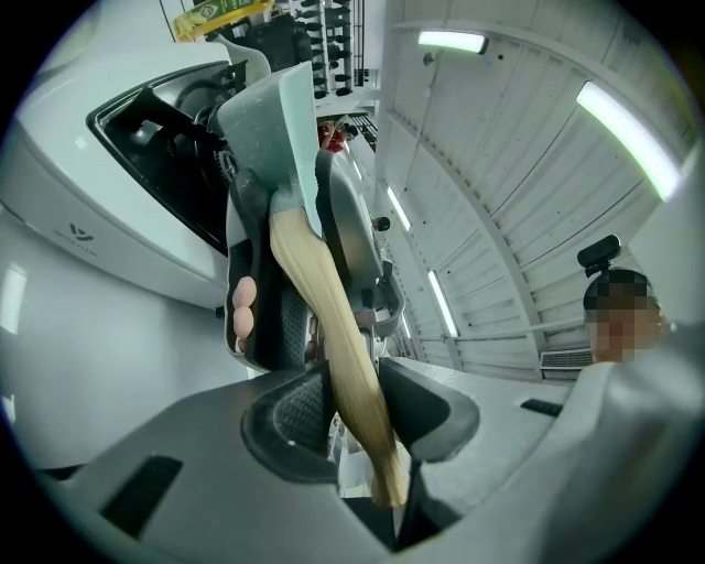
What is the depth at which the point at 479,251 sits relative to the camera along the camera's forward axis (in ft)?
6.51

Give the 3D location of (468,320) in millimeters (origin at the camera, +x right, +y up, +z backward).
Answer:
(1967, -709, -2516)

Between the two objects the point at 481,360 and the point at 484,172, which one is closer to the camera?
the point at 484,172

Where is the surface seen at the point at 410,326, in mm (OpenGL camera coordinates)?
(1724, -1487, -4952)

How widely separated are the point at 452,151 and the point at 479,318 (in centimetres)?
255.8

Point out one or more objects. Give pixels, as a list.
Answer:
- small logo (76, 231)

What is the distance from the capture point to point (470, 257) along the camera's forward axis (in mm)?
2197

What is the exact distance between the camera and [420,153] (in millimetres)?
2501

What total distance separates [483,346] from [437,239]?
2.05 metres

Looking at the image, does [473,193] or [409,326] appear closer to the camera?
[473,193]

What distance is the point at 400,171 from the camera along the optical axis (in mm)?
3422

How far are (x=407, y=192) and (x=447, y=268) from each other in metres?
1.99

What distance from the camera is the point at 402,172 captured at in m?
3.33

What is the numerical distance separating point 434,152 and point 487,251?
67.79 inches

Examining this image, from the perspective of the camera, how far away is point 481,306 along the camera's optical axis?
2155mm

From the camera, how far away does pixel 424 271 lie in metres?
3.57

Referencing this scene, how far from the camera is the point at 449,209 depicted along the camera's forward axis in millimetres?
2355
